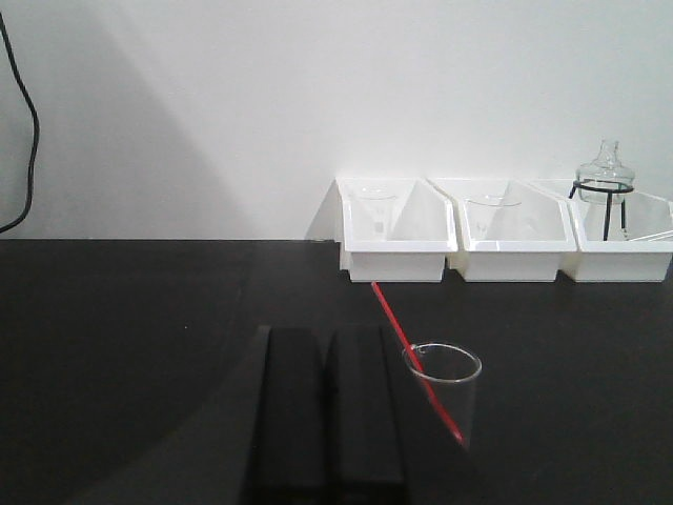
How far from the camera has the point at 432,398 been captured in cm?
36.2

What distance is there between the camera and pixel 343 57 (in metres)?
0.840

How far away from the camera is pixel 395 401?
0.088m

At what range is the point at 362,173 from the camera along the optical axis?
2.938 ft

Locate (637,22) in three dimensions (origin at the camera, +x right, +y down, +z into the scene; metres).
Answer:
(0.511, -0.338, 0.854)

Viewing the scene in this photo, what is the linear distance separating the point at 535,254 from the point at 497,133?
26.5 centimetres

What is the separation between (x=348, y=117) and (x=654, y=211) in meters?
0.482

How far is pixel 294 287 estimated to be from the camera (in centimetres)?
70.3

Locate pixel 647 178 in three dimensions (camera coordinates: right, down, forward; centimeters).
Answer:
(57.2, -9.1, 92.9)

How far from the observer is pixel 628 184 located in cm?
75.2

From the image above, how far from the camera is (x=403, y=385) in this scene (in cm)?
9.3

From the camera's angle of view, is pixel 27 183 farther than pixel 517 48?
No

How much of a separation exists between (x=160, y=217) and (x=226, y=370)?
460 mm

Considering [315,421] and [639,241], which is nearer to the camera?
[315,421]

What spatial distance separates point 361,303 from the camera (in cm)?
66.0

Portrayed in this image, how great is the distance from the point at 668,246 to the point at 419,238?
0.337 meters

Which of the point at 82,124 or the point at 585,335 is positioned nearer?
the point at 585,335
